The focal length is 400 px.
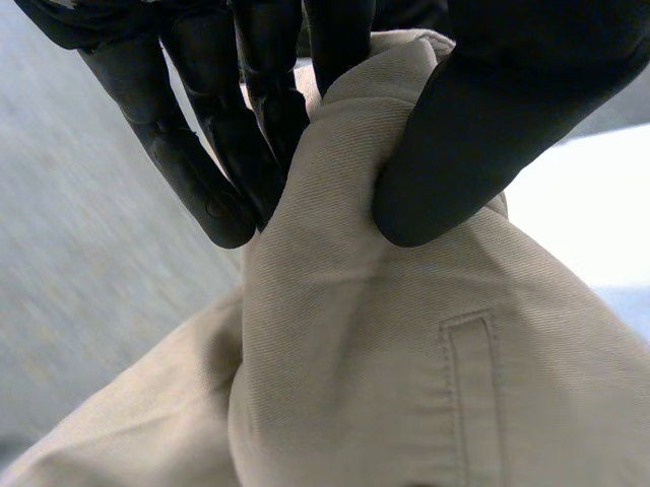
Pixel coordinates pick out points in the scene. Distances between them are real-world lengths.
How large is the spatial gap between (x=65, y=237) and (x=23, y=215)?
0.059 meters

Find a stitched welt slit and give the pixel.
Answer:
[469, 386]

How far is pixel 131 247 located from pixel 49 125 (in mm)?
207

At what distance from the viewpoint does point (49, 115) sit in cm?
57.0

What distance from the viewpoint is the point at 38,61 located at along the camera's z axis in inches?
22.18

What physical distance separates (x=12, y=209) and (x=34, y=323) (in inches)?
6.49

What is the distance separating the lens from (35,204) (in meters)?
0.566

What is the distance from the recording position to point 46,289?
1.886ft

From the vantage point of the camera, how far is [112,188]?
606 mm

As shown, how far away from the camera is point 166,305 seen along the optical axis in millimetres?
643

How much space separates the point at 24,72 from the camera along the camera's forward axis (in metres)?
0.557

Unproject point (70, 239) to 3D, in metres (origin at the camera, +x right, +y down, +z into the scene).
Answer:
(-0.378, -0.010, 0.585)

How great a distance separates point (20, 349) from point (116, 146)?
325 millimetres

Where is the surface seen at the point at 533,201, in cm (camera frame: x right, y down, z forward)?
(31.5, -6.9, 60.2)

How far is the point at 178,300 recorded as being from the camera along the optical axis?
2.134 ft
